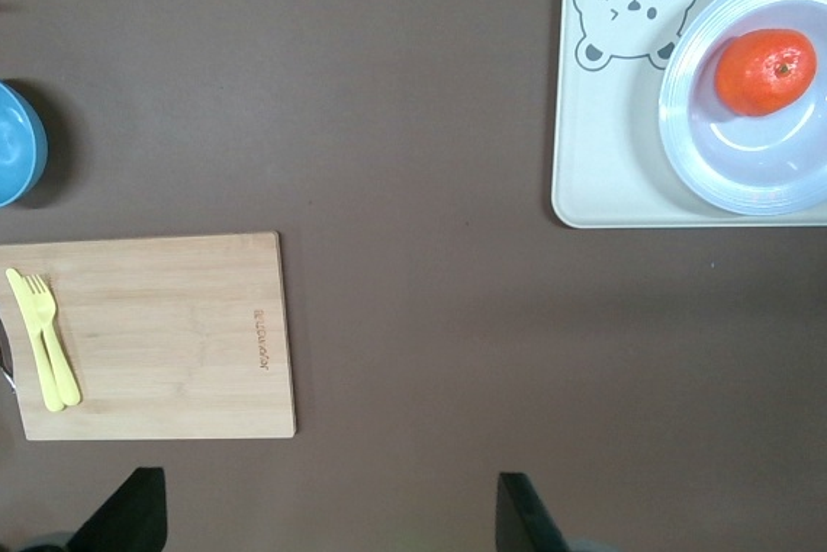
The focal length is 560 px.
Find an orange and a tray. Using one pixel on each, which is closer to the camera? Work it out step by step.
Orange: pixel (766, 67), depth ≈ 49.5 cm
Tray: pixel (615, 182), depth ≈ 57.3 cm
Depths: 49.5 < 57.3
Closer to the camera: orange
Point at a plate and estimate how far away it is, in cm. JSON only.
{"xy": [747, 164], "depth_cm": 56.3}
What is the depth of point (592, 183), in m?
0.574
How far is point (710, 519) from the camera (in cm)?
66.0
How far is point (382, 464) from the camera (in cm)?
66.7
